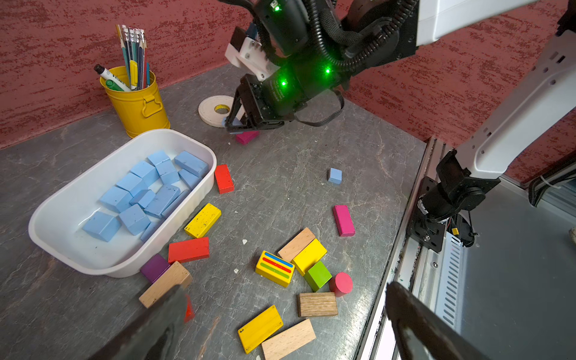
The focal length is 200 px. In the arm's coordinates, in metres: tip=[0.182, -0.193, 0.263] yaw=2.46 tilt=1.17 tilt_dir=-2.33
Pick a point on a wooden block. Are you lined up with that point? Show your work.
Wooden block: at (298, 335)
Going straight down, the gripper lands at: (258, 336)
Gap right in the picture ≈ 0.058 m
Gap up in the picture ≈ 0.000 m
Picture right, in the arm's axes = (cos(yaw), sin(yaw)) = (cos(2.46), sin(2.46)) = (-0.777, 0.630)
Picture up, in the arm's axes = (-sin(yaw), cos(yaw)) = (-0.630, -0.777)
Move = gap right × picture right + gap up × picture up = 0.058 × (-0.777, 0.630) + 0.000 × (-0.630, -0.777) = (-0.045, 0.037) m
Target = tip + move = (0.182, -0.193) + (-0.045, 0.037) = (0.137, -0.156) m
Length of the move = √((-0.045)² + 0.037²) = 0.058 m
Lined up (within 0.02 m)? 0.058 ≥ 0.02, so no
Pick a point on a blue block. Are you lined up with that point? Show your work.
Blue block: at (103, 225)
Going straight down, the gripper lands at: (258, 336)
Gap right in the picture ≈ -0.251 m
Gap up in the picture ≈ 0.126 m
Picture right, in the arm's axes = (cos(yaw), sin(yaw)) = (cos(2.46), sin(2.46)) = (-0.777, 0.630)
Picture up, in the arm's axes = (-sin(yaw), cos(yaw)) = (-0.630, -0.777)
Move = gap right × picture right + gap up × picture up = -0.251 × (-0.777, 0.630) + 0.126 × (-0.630, -0.777) = (0.116, -0.256) m
Target = tip + move = (0.182, -0.193) + (0.116, -0.256) = (0.298, -0.449) m
Length of the move = √(0.116² + (-0.256)²) = 0.281 m
Lined up (within 0.02 m)? 0.281 ≥ 0.02, so no
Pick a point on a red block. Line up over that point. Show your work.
Red block: at (189, 250)
Going straight down, the gripper lands at: (258, 336)
Gap right in the picture ≈ -0.121 m
Gap up in the picture ≈ 0.104 m
Picture right, in the arm's axes = (cos(yaw), sin(yaw)) = (cos(2.46), sin(2.46)) = (-0.777, 0.630)
Picture up, in the arm's axes = (-sin(yaw), cos(yaw)) = (-0.630, -0.777)
Move = gap right × picture right + gap up × picture up = -0.121 × (-0.777, 0.630) + 0.104 × (-0.630, -0.777) = (0.028, -0.157) m
Target = tip + move = (0.182, -0.193) + (0.028, -0.157) = (0.210, -0.350) m
Length of the move = √(0.028² + (-0.157)²) = 0.159 m
Lined up before the move (within 0.02 m)? 0.159 ≥ 0.02, so no
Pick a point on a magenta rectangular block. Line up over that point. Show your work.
Magenta rectangular block: at (343, 218)
Going straight down, the gripper lands at: (258, 336)
Gap right in the picture ≈ 0.158 m
Gap up in the picture ≈ 0.183 m
Picture right, in the arm's axes = (cos(yaw), sin(yaw)) = (cos(2.46), sin(2.46)) = (-0.777, 0.630)
Picture up, in the arm's axes = (-sin(yaw), cos(yaw)) = (-0.630, -0.777)
Move = gap right × picture right + gap up × picture up = 0.158 × (-0.777, 0.630) + 0.183 × (-0.630, -0.777) = (-0.238, -0.043) m
Target = tip + move = (0.182, -0.193) + (-0.238, -0.043) = (-0.056, -0.236) m
Length of the move = √((-0.238)² + (-0.043)²) = 0.242 m
Lined up before the move (within 0.02 m)? 0.242 ≥ 0.02, so no
